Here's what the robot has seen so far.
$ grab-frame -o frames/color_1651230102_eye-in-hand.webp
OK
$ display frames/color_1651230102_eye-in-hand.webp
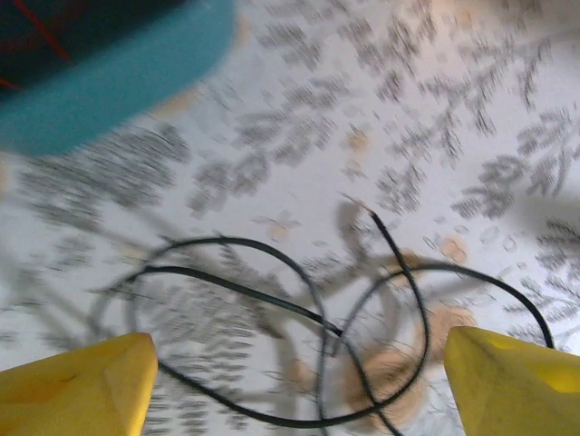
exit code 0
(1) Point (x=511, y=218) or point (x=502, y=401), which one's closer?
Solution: Point (x=502, y=401)
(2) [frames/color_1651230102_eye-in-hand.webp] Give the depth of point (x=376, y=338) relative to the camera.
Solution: 17.2 cm
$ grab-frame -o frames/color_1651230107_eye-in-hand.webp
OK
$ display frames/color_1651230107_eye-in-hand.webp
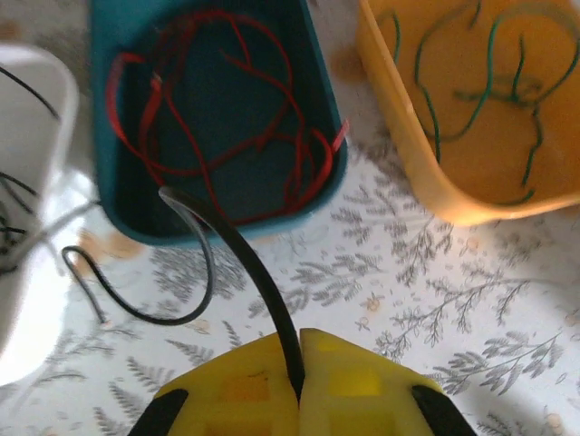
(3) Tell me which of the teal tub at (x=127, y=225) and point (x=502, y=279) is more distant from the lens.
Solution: Point (x=502, y=279)
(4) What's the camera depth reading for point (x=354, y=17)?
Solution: 34.8 cm
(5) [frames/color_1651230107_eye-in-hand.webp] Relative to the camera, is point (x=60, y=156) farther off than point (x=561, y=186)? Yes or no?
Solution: No
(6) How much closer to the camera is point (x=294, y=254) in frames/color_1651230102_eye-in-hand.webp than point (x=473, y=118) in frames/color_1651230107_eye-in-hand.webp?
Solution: 13.4 cm
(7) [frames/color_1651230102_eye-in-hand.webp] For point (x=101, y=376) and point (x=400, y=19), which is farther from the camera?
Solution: Point (x=400, y=19)
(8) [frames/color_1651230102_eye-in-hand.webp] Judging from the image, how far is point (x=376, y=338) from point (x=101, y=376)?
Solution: 13.2 cm
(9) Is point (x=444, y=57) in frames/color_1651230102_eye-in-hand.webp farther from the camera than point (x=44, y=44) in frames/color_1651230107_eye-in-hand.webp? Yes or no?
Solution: No
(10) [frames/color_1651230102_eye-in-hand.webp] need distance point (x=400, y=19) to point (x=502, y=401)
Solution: 19.6 cm
